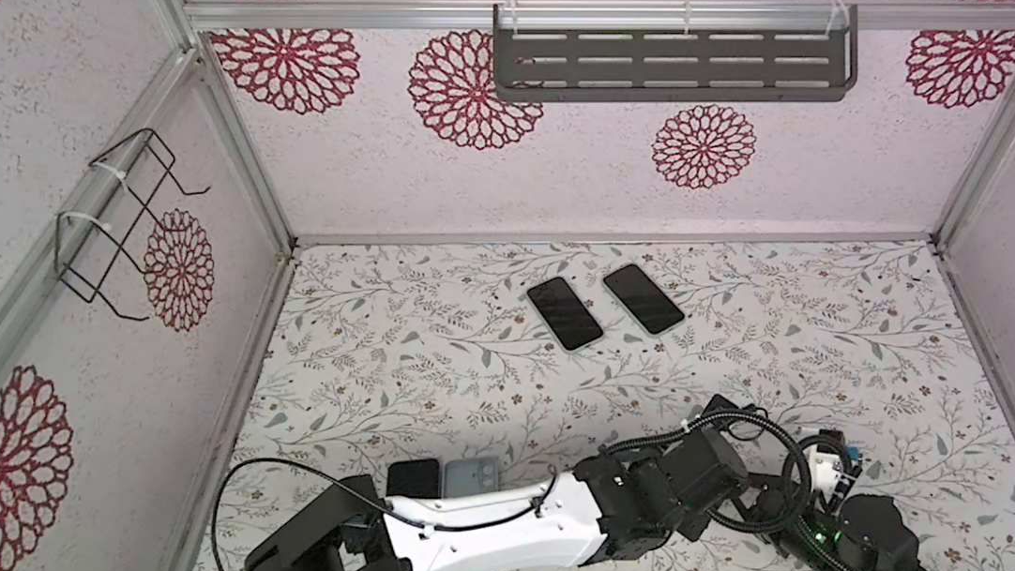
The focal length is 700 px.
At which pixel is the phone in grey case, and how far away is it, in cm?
(571, 322), 111.9 cm
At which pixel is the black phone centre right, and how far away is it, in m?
(643, 296), 1.146 m
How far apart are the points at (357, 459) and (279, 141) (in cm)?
52.7
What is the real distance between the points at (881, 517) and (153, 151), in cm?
90.7
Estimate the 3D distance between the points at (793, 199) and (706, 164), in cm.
17.5
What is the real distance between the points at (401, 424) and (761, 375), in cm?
53.9
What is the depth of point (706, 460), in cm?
60.8
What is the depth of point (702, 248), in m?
1.231
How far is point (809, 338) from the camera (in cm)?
110.4
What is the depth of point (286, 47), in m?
0.991
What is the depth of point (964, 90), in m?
1.066
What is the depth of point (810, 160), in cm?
116.7
